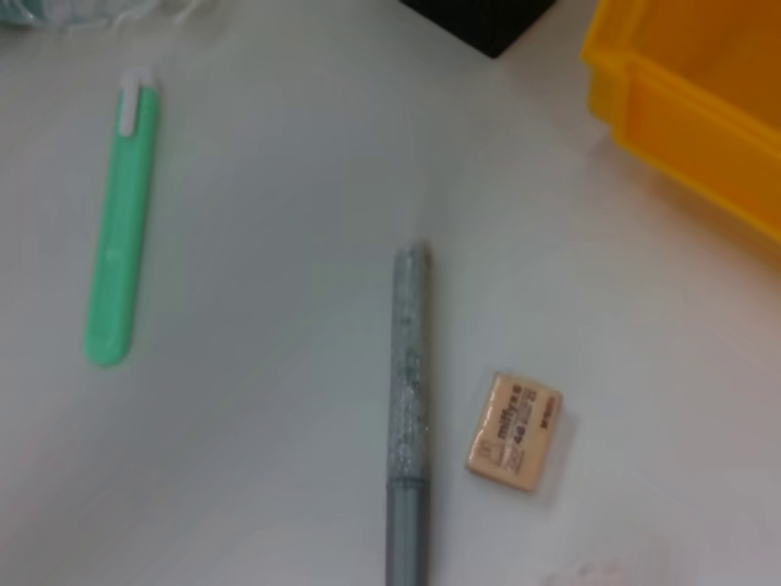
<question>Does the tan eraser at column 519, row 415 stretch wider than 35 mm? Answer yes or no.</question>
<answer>No.</answer>
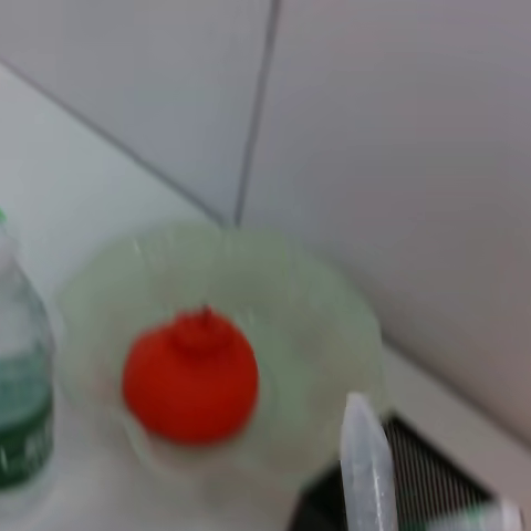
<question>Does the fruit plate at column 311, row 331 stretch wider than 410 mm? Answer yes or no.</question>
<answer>No.</answer>
